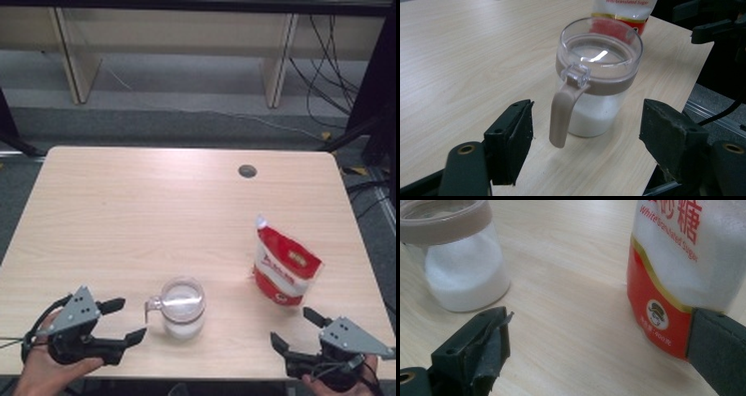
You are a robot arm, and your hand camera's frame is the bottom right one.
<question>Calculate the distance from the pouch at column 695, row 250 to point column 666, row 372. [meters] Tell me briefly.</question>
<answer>Close to 0.094 metres.</answer>
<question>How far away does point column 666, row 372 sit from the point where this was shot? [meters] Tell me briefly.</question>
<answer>That's 0.171 metres.</answer>
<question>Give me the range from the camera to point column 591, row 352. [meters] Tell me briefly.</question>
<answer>Maybe 0.187 metres.</answer>
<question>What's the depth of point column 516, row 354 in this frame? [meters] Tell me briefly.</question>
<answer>Its depth is about 0.188 metres.</answer>
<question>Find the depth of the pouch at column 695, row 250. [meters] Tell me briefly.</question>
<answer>0.124 metres.</answer>
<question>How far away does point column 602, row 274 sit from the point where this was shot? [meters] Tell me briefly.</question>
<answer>It's about 0.264 metres away.</answer>
